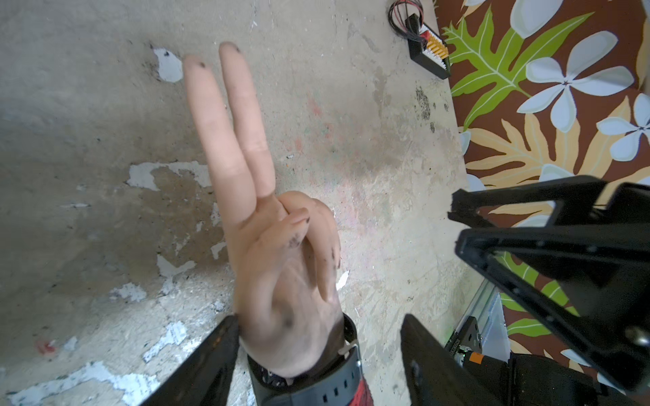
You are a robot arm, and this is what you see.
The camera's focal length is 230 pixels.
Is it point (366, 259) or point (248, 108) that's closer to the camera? Point (248, 108) is closer to the camera.
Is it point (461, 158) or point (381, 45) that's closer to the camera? Point (381, 45) is closer to the camera.
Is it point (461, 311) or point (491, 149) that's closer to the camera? Point (461, 311) is closer to the camera.
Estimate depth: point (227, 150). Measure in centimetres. Roughly 10.4 cm.
